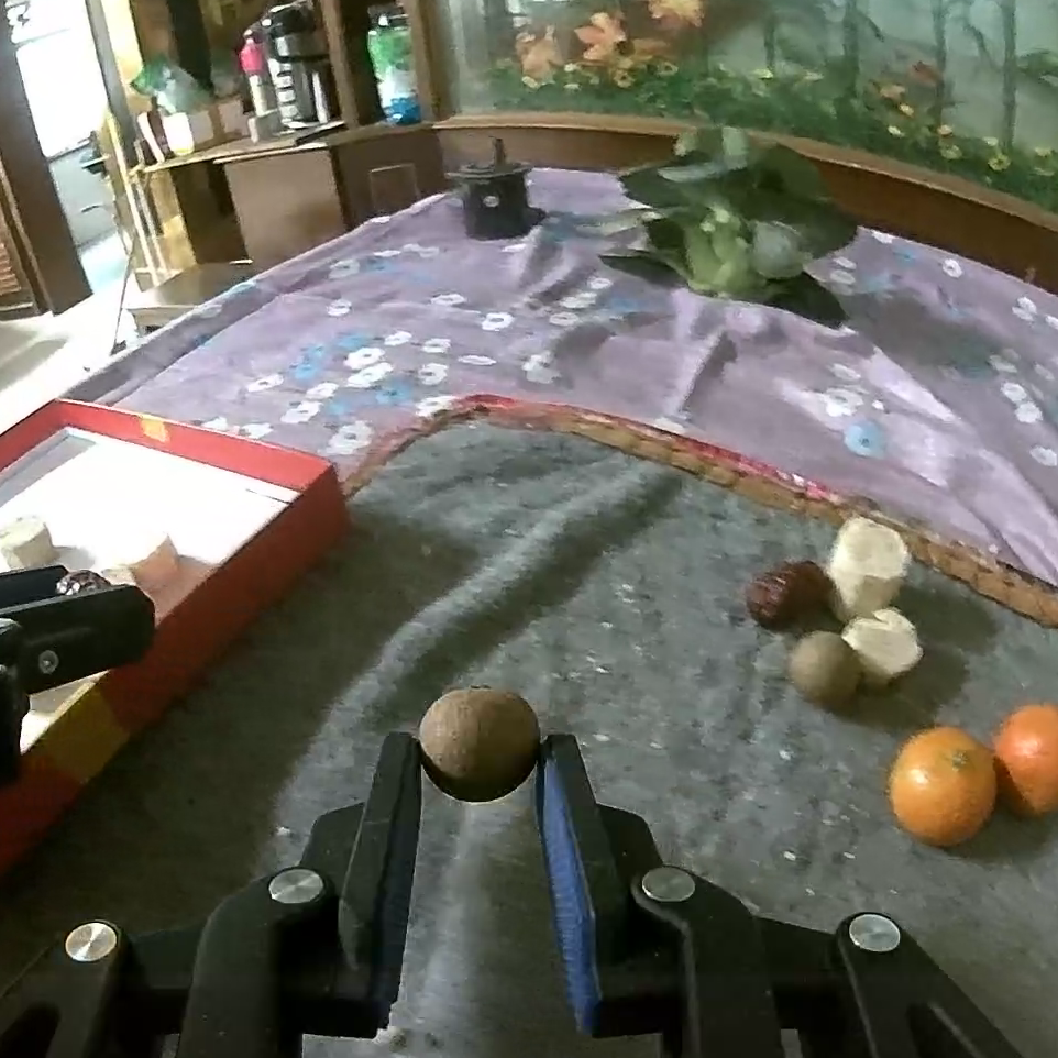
- If this photo were mirrored horizontally, which would appear on the right, the red date or the brown round fruit at pixel (474, 742)? Format: JSON
- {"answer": "the brown round fruit"}
- If a grasp were aimed at the exact centre of this view, on which side of the red date would the gripper close, left or right? Format: JSON
- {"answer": "left"}
- Moving at the same steady speed straight from the camera, which could the gripper reach first, the red date or the brown round fruit at pixel (474, 742)? Format: JSON
- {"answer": "the brown round fruit"}
- Which would a tape measure from the camera show a bigger reading for, the brown round fruit at pixel (474, 742) or the red date? Format: JSON
- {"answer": "the red date"}
